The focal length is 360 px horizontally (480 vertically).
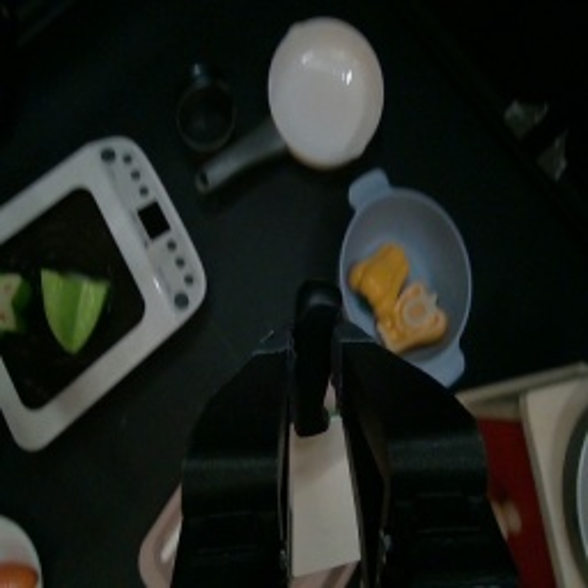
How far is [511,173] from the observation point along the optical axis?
419 mm

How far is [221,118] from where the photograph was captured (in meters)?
0.390

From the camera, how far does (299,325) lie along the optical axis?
0.123 m

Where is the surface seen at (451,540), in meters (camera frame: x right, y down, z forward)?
(0.029, 0.035, 0.068)

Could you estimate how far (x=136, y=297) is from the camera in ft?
1.125

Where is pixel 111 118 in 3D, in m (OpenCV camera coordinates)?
(-0.200, -0.141, 0.387)

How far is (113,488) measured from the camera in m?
0.331

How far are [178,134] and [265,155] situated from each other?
9.9 cm

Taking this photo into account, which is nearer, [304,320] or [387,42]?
[304,320]

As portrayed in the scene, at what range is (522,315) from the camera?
39.1cm

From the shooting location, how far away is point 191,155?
38.7cm

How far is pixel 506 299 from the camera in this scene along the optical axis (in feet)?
1.287

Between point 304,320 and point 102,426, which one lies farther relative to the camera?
point 102,426

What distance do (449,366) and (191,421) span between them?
25.9cm

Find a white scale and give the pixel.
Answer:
[129, 292]

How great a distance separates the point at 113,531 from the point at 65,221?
22.4 centimetres

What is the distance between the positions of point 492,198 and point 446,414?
1.302 ft

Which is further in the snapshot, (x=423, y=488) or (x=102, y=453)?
(x=102, y=453)

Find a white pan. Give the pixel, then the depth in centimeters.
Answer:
(327, 88), 40.0 centimeters
